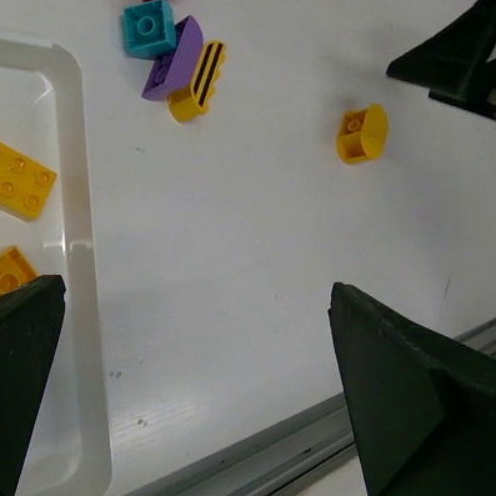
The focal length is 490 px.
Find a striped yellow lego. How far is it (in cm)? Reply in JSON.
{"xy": [199, 79], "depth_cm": 36.3}
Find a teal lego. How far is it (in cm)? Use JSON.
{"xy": [149, 28], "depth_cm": 35.5}
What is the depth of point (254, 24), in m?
0.447
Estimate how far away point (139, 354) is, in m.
0.349
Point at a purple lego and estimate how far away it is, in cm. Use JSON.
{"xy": [174, 58], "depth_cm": 34.9}
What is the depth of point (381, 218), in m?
0.550
